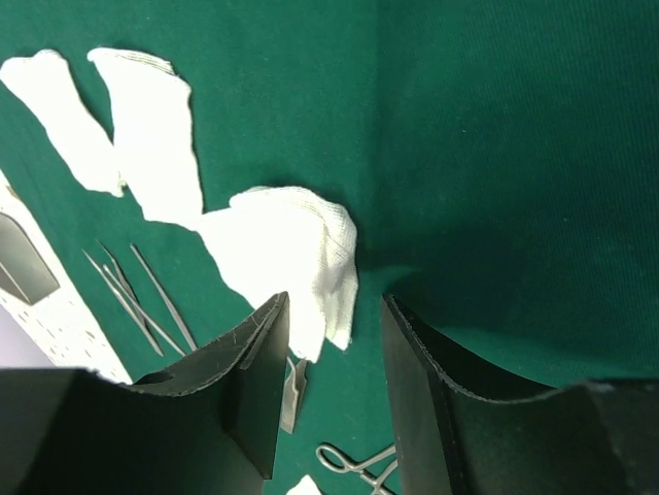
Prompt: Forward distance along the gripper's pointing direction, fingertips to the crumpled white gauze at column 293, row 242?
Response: around 0.013 m

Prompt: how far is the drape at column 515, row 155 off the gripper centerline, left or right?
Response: 0.048 m to the right

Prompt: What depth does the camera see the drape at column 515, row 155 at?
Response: around 0.105 m

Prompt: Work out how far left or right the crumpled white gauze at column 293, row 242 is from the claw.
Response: 0.014 m to the left

